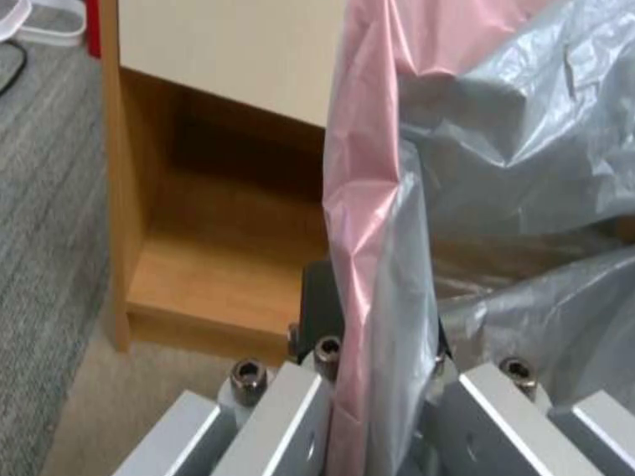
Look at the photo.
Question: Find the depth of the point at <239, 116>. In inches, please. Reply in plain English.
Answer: The point at <239, 116> appears at a camera distance of 26.0 in.

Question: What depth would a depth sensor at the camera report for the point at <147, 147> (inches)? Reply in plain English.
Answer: The distance from the camera to the point at <147, 147> is 16.6 in.

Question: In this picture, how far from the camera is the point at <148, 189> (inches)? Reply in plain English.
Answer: Relative to the camera, the point at <148, 189> sits at a depth of 18.2 in.

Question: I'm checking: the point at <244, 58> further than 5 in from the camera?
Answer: yes

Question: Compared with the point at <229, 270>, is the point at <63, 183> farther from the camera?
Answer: yes

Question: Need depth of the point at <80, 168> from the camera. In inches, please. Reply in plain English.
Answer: From the lens, the point at <80, 168> is about 24.5 in away.

